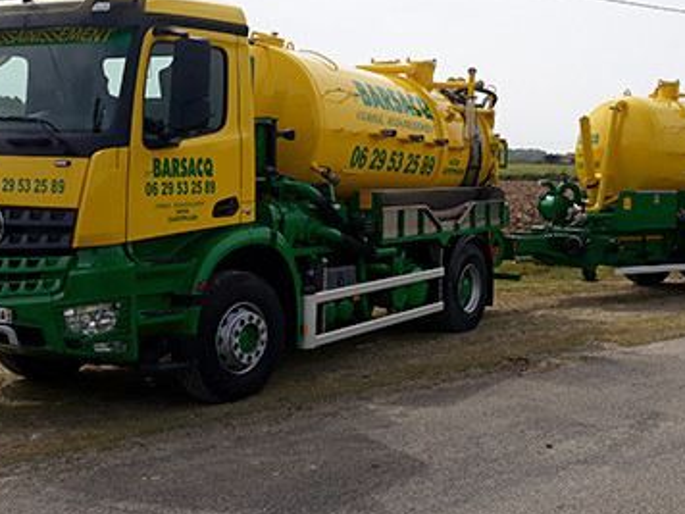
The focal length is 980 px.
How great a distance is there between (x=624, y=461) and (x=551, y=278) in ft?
37.1

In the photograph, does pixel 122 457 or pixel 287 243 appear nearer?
pixel 122 457

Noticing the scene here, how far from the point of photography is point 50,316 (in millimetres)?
7035

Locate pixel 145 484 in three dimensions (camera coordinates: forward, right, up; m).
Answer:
(6.10, -1.19, -1.37)

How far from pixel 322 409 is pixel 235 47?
3042 millimetres

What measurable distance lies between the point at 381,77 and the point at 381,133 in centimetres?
103

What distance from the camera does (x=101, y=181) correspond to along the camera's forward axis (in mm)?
7043

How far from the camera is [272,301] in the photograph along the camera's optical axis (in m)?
8.36

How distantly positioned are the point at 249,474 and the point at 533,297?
9.53m

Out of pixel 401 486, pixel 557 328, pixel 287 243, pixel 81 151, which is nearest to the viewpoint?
pixel 401 486

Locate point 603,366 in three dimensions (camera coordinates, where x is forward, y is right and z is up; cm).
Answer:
(957, 258, -109)

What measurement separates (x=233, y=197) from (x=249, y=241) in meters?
0.39

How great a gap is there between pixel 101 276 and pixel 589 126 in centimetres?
1032

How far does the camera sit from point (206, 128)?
786 cm

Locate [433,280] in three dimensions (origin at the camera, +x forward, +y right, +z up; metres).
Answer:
(11.66, 1.09, -0.27)

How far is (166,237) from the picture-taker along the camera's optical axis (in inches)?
303

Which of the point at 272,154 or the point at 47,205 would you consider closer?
the point at 47,205

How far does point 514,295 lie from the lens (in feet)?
50.0

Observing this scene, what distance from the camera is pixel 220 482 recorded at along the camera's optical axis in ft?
20.0

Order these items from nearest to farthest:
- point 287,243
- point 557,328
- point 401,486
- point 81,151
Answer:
1. point 401,486
2. point 81,151
3. point 287,243
4. point 557,328

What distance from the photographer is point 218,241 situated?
7931 mm

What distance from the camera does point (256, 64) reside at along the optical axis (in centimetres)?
925

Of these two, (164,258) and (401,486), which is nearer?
(401,486)
